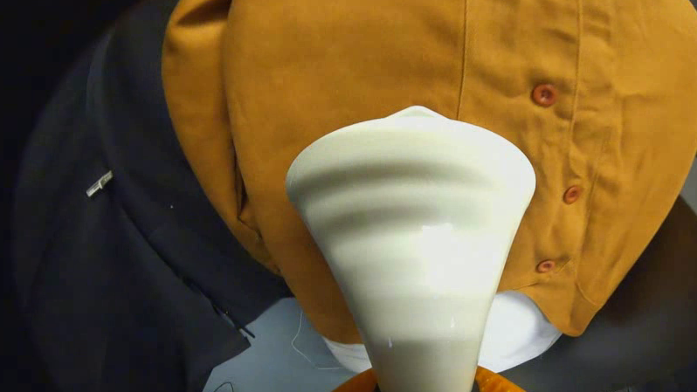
**Question:** Which one's further back, the mustard shirt at (353, 45) or the garment steamer at (414, 255)?
**Answer:** I'd go with the mustard shirt.

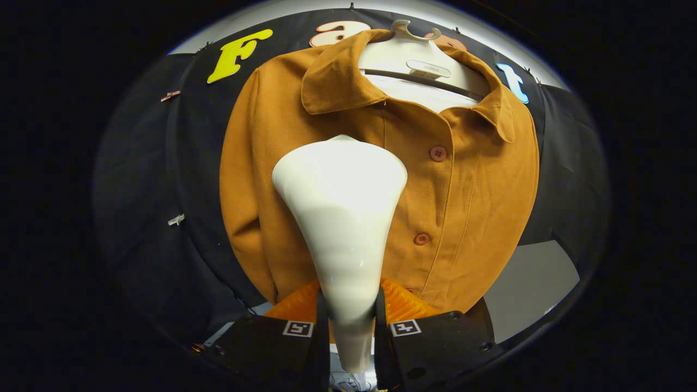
**Question:** Which one's further back, the spot at pixel (429, 143) or the spot at pixel (233, 167)?
**Answer:** I'd go with the spot at pixel (233, 167).

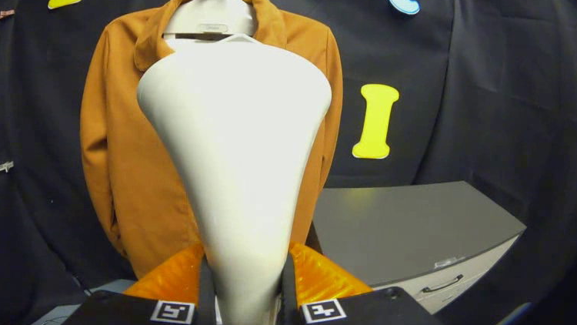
**Question:** Which one's further back, the spot at pixel (141, 289) or the orange-brown collared jacket at (121, 155)?
**Answer:** I'd go with the orange-brown collared jacket at (121, 155).

